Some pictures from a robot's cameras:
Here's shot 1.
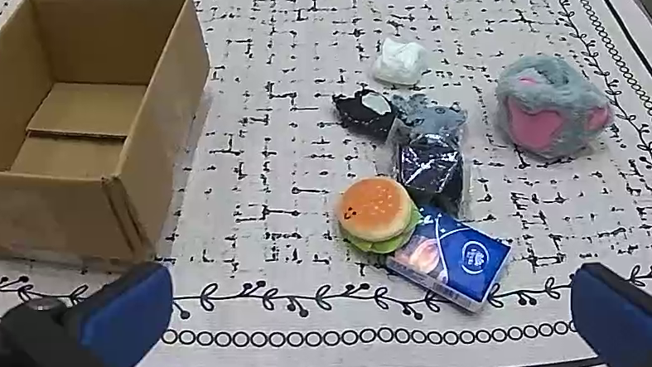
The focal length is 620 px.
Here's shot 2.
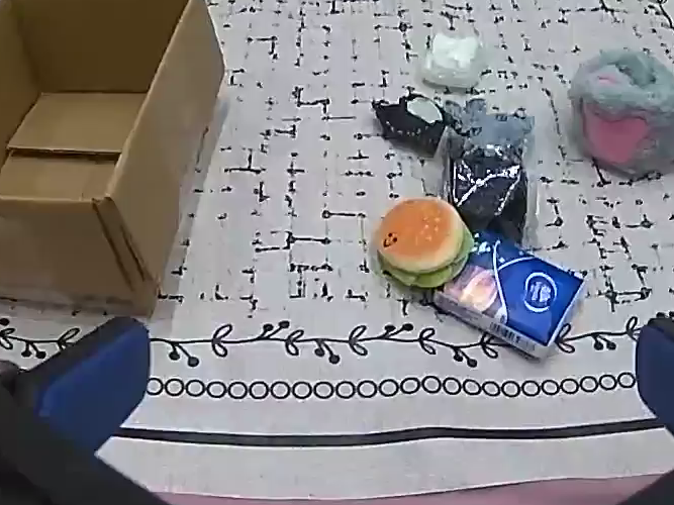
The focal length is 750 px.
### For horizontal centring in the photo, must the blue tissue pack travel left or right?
left

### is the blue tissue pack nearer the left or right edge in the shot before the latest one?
right

